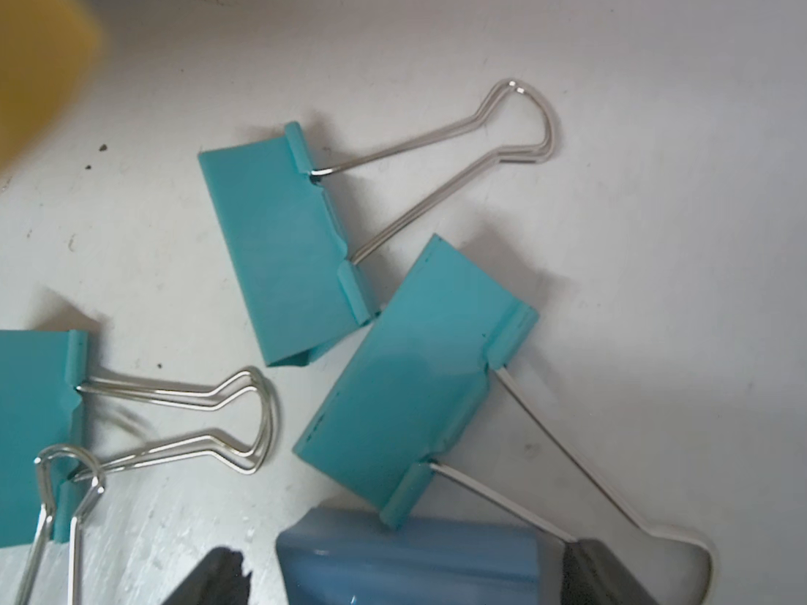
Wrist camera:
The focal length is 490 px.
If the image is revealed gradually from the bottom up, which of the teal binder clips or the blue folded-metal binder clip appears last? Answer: The teal binder clips.
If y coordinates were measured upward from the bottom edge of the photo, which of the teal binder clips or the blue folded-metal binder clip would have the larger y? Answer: The teal binder clips.
